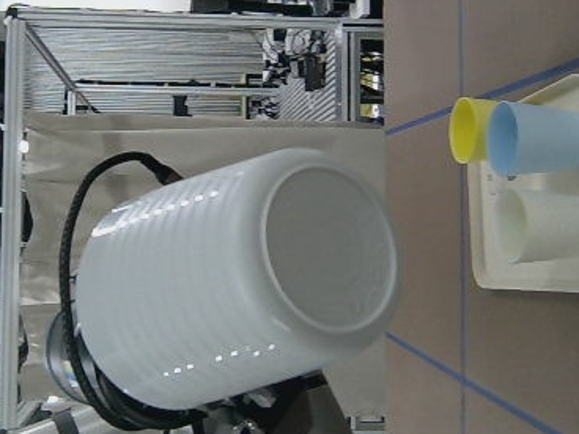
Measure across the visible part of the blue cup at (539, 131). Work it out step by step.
Physical span ≈ 6.5 cm
Opposite edges: (539, 106), (539, 172)
Apparent span = 172 - 106 = 66 px
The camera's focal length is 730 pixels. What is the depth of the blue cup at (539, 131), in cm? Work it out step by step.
Distance from the camera = focal length · physical span / apparent span = 730 · 6.5 / 66 = 71.9 cm
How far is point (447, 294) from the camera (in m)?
1.106
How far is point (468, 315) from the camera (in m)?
1.029
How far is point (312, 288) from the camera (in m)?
0.328
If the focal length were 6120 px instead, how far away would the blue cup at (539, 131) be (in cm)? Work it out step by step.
Distance from the camera = focal length · physical span / apparent span = 6120 · 6.5 / 66 = 602.7 cm
